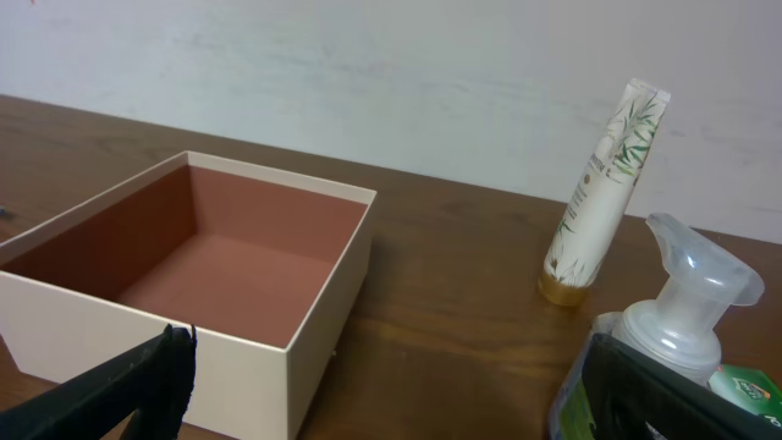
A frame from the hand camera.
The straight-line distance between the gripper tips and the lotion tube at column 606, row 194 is 293 mm.
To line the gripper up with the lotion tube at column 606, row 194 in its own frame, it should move 177 mm right and 45 mm down.
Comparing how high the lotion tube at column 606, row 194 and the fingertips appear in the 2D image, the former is higher.
